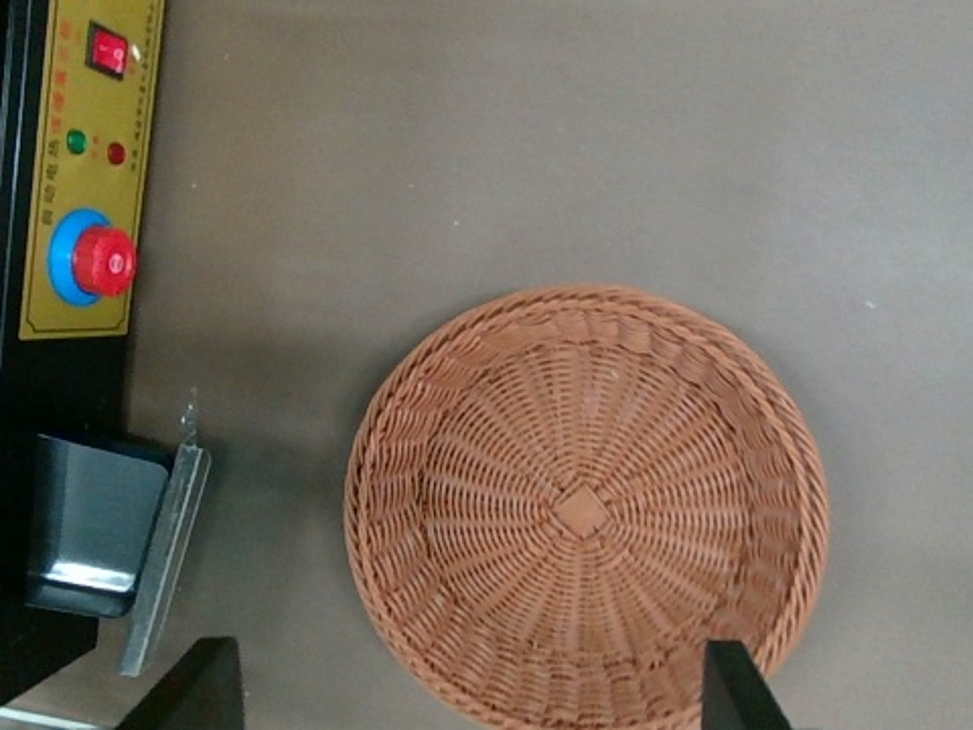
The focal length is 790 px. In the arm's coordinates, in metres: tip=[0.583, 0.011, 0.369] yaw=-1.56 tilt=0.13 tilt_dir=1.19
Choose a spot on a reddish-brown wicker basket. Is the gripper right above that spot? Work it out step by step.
Reddish-brown wicker basket: pixel (586, 499)
Spot straight below the gripper: (581, 418)
Error right in the image ≈ 0.002 m
Error up in the image ≈ -0.054 m
Image right, in the arm's axes = (cos(yaw), sin(yaw)) = (cos(-1.56), sin(-1.56)) = (0.011, -1.000)
Image up, in the arm's axes = (-sin(yaw), cos(yaw)) = (1.000, 0.011)
Move = error right × image right + error up × image up = 0.002 × (0.011, -1.000) + (-0.054) × (1.000, 0.011) = (-0.054, -0.003) m
New position = tip + move = (0.583, 0.011) + (-0.054, -0.003) = (0.529, 0.008) m
Length of the move = √((-0.054)² + (-0.003)²) = 0.054 m
Lined up (within 0.02 m)? 0.054 ≥ 0.02, so no
